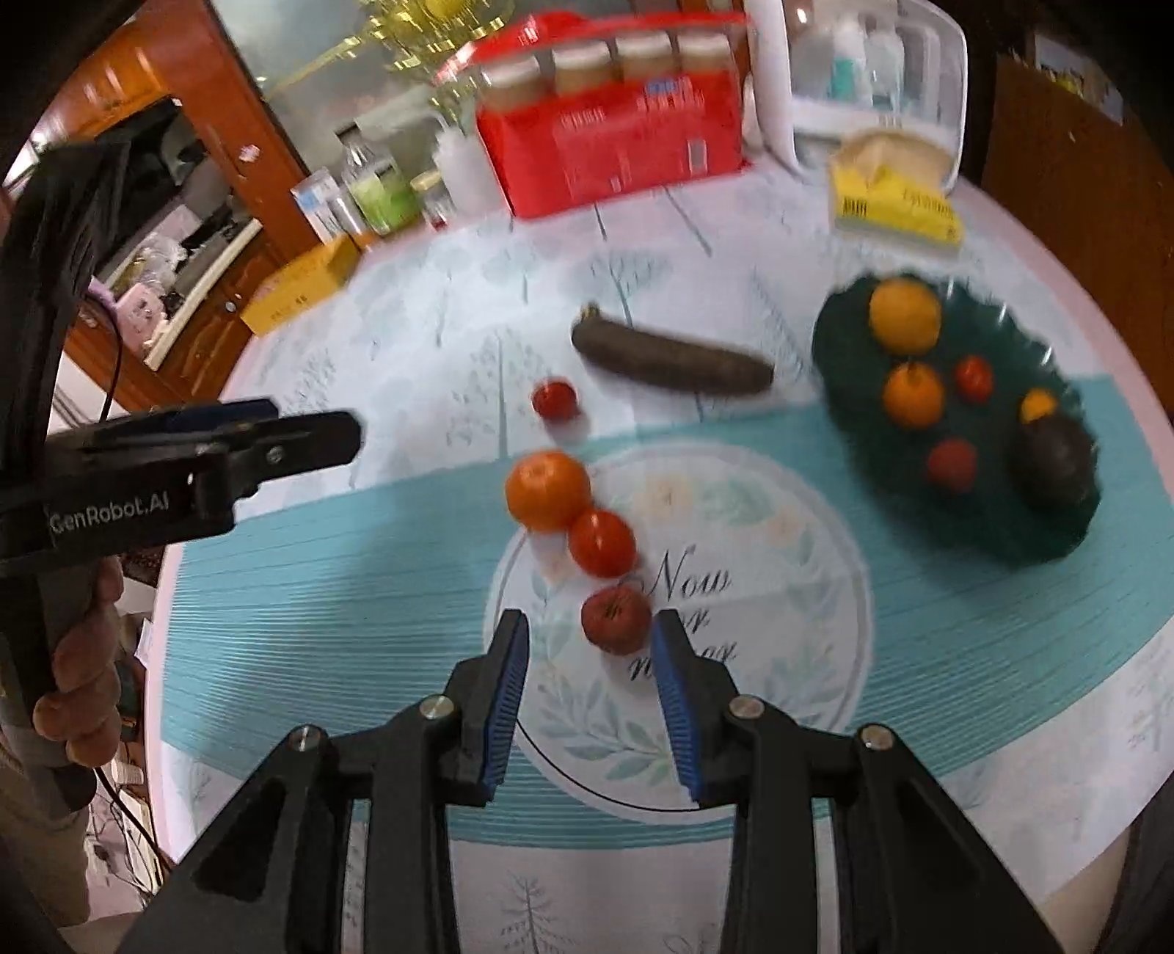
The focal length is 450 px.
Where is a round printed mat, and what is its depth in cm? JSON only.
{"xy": [806, 660], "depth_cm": 18.5}
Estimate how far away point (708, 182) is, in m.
0.400
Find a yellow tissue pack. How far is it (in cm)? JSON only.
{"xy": [895, 197], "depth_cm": 25.8}
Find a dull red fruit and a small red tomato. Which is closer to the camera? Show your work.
Dull red fruit: at (615, 618), depth ≈ 19.1 cm
Small red tomato: at (553, 399), depth ≈ 26.5 cm
Depths: 19.1 < 26.5
Closer to the camera: dull red fruit
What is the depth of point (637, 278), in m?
0.332
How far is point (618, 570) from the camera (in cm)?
21.3
